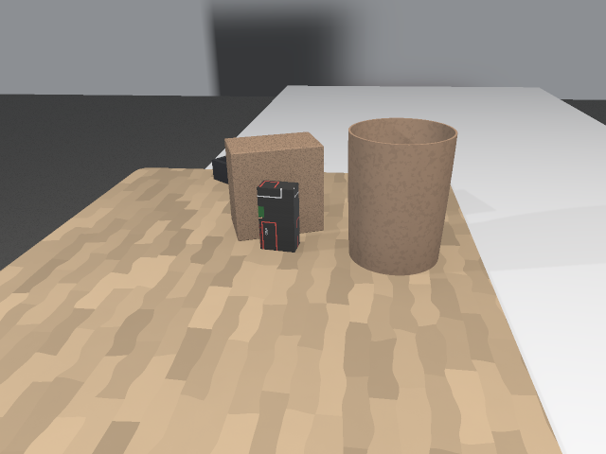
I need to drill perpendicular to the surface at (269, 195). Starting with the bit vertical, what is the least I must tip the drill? Roughly 90 degrees
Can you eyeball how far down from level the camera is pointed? Roughly 26 degrees
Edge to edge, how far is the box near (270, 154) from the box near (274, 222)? Roughly 0.5 cm
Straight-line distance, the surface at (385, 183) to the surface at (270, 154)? Roughly 12.3 cm
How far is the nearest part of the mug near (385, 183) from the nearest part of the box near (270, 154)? Roughly 3.6 cm
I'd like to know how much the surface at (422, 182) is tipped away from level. Roughly 89 degrees
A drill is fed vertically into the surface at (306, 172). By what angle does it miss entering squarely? Roughly 90 degrees
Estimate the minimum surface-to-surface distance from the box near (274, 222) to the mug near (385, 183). Roughly 4.6 cm
